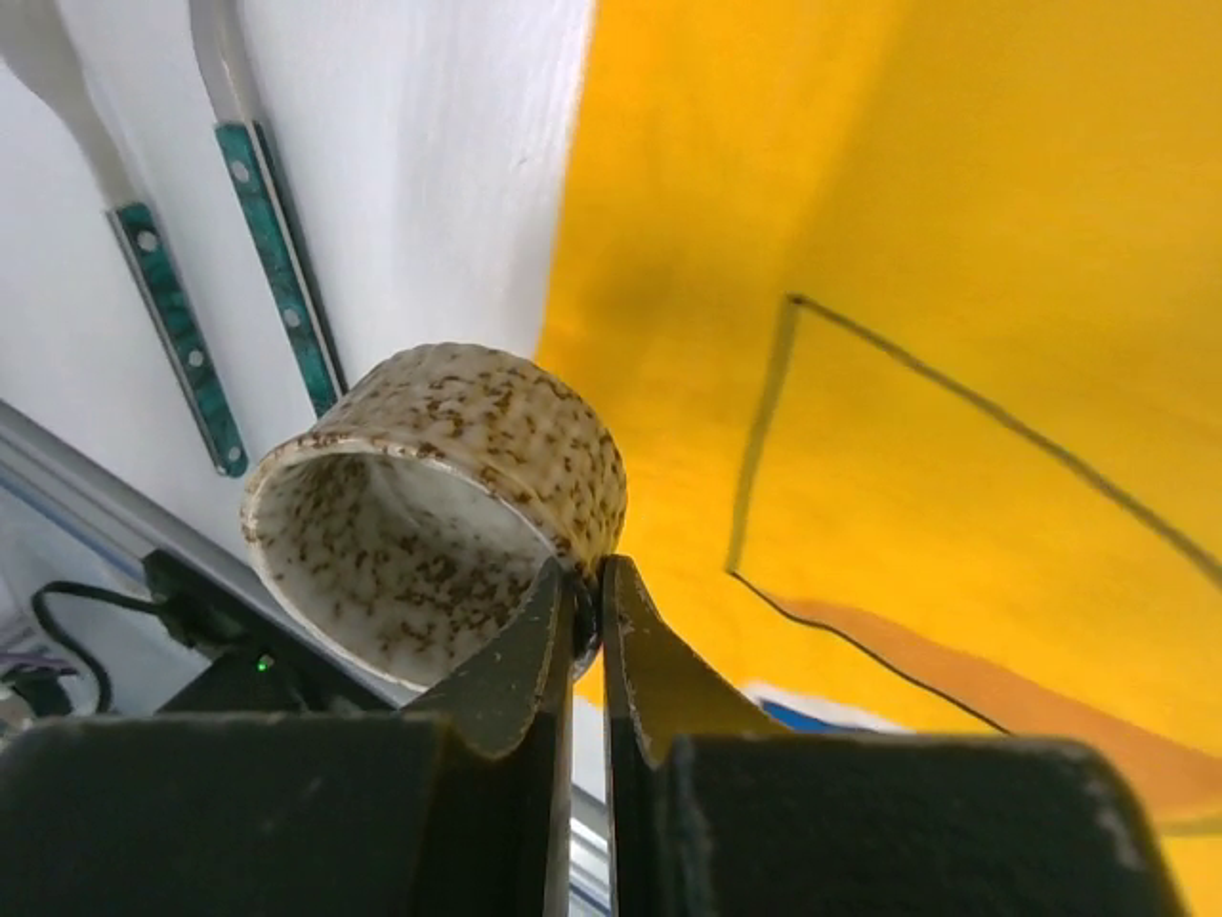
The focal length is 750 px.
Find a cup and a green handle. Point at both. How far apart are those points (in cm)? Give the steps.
Cup: pixel (401, 524), depth: about 17.4 cm
Green handle: pixel (134, 220), depth: about 25.2 cm
Gap across the image: about 15.0 cm
Depth gap = 25.2 - 17.4 = 7.8 cm
Total distance = sqrt(gap across the image^2 + depth gap^2) = sqrt(15.0^2 + 7.8^2) = 16.9 cm
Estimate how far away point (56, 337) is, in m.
0.340
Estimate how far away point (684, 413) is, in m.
0.190
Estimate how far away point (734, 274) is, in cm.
16.4
